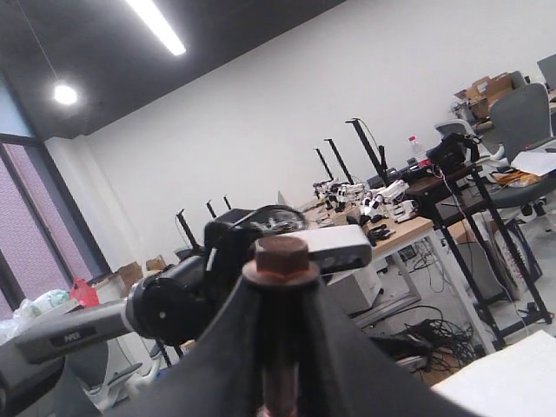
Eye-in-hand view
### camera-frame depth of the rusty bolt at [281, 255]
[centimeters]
roughly 10.6 cm

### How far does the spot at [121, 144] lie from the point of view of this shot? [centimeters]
roughly 533.2 cm

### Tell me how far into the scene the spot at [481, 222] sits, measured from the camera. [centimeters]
roughly 240.8 cm

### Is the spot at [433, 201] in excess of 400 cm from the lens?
no

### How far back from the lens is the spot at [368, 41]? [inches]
roughly 189.4 in

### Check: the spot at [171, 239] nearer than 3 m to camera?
no

